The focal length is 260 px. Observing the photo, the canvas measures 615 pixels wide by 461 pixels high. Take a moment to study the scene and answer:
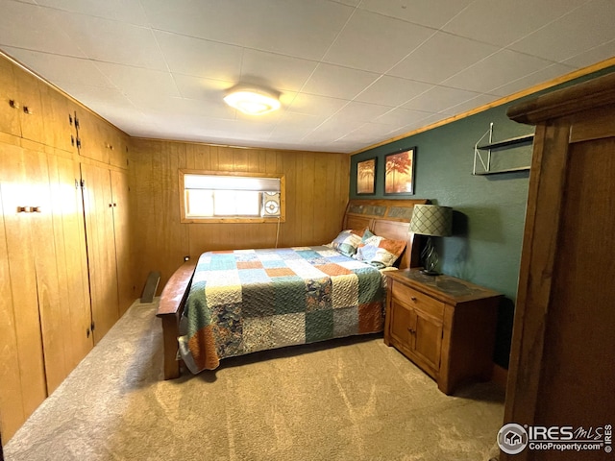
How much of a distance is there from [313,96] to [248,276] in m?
1.74

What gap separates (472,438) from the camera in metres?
1.56

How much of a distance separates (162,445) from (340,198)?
12.6ft

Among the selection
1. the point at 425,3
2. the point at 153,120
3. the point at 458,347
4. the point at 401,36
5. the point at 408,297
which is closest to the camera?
the point at 425,3

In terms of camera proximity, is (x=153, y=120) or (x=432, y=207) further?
(x=153, y=120)

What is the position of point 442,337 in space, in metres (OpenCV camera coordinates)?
(1.03, 0.81, 1.94)

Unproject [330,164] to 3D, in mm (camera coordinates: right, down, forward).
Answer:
(392, -1142, 4430)

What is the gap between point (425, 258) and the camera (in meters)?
2.86

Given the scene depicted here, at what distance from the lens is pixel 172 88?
6.44ft

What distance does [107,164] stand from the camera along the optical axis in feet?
9.23

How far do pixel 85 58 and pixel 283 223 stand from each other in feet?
9.99

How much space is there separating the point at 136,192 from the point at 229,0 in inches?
129

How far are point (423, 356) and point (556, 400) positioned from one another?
67.5 inches

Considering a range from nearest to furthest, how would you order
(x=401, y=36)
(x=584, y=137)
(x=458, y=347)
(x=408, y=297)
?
(x=584, y=137)
(x=401, y=36)
(x=458, y=347)
(x=408, y=297)

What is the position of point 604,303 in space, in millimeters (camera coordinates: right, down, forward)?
(613, 152, 526)

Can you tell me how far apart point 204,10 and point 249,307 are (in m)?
2.02

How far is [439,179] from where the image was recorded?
270cm

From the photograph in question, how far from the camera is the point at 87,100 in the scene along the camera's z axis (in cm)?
221

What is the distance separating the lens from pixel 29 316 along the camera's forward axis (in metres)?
1.64

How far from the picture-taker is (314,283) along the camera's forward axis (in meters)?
2.48

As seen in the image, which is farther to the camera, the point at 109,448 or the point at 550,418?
the point at 109,448

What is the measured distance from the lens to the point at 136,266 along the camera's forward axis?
365 centimetres
